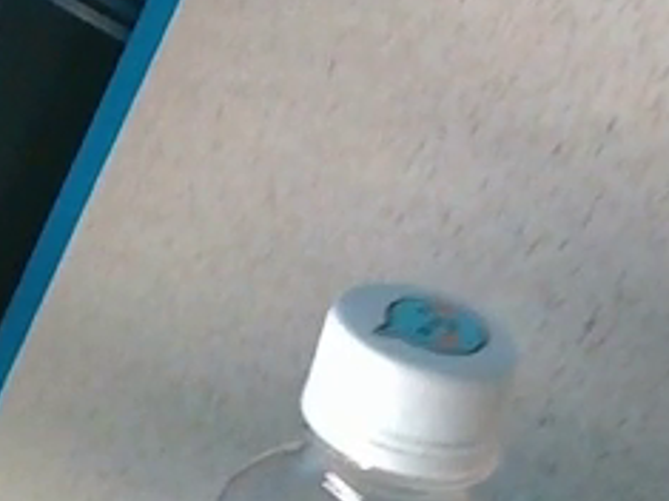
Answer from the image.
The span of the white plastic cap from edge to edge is 1.2 inches.
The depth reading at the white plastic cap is 6.6 inches.
